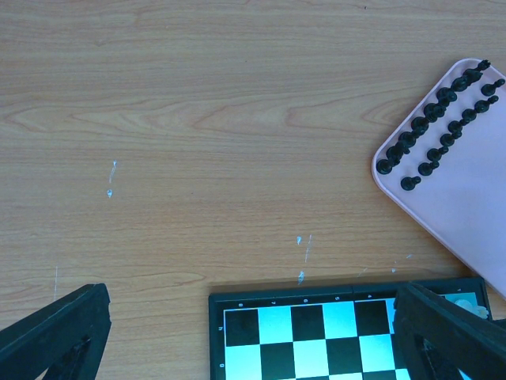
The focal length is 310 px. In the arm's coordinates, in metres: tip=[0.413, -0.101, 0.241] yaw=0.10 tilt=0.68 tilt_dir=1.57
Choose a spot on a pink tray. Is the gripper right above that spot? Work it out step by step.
Pink tray: pixel (457, 202)
Going straight down, the gripper lands at: (233, 280)
Gap right in the image ≈ 0.252 m
Gap up in the image ≈ 0.083 m
Image right, in the arm's axes = (cos(yaw), sin(yaw)) = (cos(0.10), sin(0.10)) = (0.995, 0.100)
Image up, in the arm's axes = (-sin(yaw), cos(yaw)) = (-0.100, 0.995)
Move = gap right × image right + gap up × image up = 0.252 × (0.995, 0.100) + 0.083 × (-0.100, 0.995) = (0.242, 0.108) m
New position = tip + move = (0.413, -0.101) + (0.242, 0.108) = (0.655, 0.007) m
Length of the move = √(0.242² + 0.108²) = 0.265 m
Lined up (within 0.02 m)? 0.265 ≥ 0.02, so no
